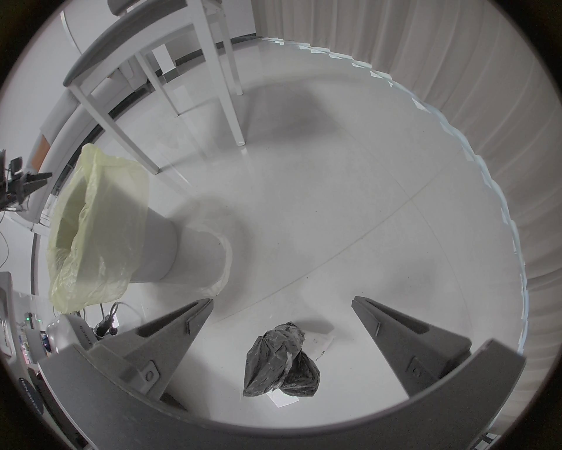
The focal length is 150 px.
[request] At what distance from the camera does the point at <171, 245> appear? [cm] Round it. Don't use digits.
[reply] Thirty-one centimetres.
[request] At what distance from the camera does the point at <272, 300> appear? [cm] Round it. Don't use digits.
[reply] Twenty-nine centimetres.
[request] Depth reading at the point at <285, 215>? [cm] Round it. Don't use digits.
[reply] Thirty-four centimetres.
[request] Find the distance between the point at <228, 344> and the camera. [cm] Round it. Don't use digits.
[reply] Twenty-six centimetres.
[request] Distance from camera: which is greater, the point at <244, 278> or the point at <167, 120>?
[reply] The point at <167, 120>.
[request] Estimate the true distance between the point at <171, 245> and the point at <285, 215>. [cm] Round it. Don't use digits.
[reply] Twenty-eight centimetres.
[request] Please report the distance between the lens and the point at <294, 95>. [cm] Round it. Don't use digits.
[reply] Fifty-one centimetres.
